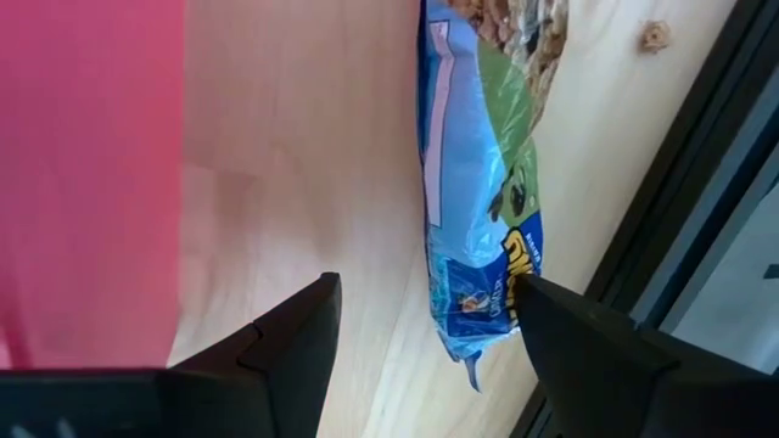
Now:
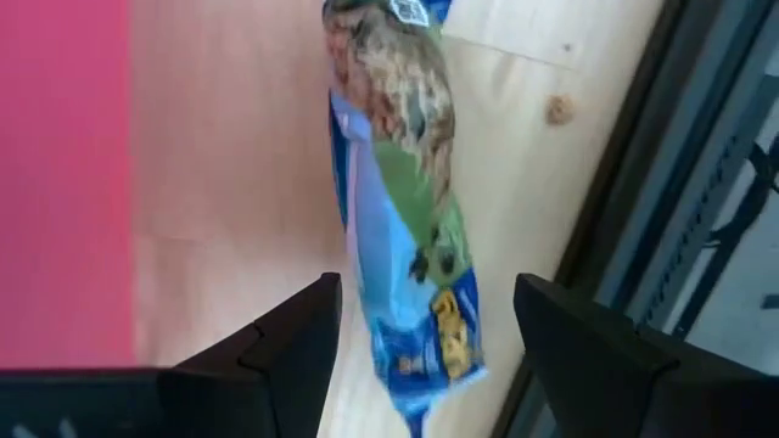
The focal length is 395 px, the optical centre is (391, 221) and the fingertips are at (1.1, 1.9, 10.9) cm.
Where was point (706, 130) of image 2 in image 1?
out of view
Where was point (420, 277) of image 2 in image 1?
[494, 215]
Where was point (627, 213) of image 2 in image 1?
[714, 158]
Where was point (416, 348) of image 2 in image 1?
[484, 287]
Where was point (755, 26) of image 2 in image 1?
out of view
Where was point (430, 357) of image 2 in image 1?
[496, 296]
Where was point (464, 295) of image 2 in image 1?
[530, 239]
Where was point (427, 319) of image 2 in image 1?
[499, 257]
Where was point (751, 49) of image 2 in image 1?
out of view
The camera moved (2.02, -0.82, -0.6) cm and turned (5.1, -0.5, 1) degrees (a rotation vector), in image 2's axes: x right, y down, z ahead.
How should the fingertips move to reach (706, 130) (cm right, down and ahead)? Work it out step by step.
Same point in image 1: out of view, so can't triangulate
Estimated depth ≈ 10.2 cm
Right of the camera ≈ 8.3 cm
Down from the camera ≈ -2.4 cm
Offset = (right, down, depth) − fingertips = (8.3, -2.4, 10.2) − (1.1, 1.9, 10.9) = (7.2, -4.3, -0.7) cm
Would closing now pinch that exact spot? no
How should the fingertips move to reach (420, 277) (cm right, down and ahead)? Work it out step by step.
Same point in image 1: (494, 215)
Lens distortion: small
Corrected for the turn = (494, 215) rotated by (-5.1, 0.5, -1) degrees = (498, 248)
Shift in x = 498 − 420 = 78 px
Pixels from centre = 498 − 391 = 107 px
Depth = (focal length × move right − pixels from centre × move ahead) / shift = (395 × 2.02 − 107 × (-0.6)) / 78 = (797.9 − (-64.2)) / 78 = 862.1 / 78 = 11.1 cm
Right of the camera = (x − centre x) × depth / focal length = (420 − 391) × 11.1 / 395 = 0.8 cm
Down from the camera = (y − centre y) × depth / focal length = (277 − 221) × 11.1 / 395 = 1.6 cm
Offset = (right, down, depth) − fingertips = (0.8, 1.6, 11.1) − (1.1, 1.9, 10.9) = (-0.3, -0.3, 0.2) cm
Would closing now pinch that exact spot? yes
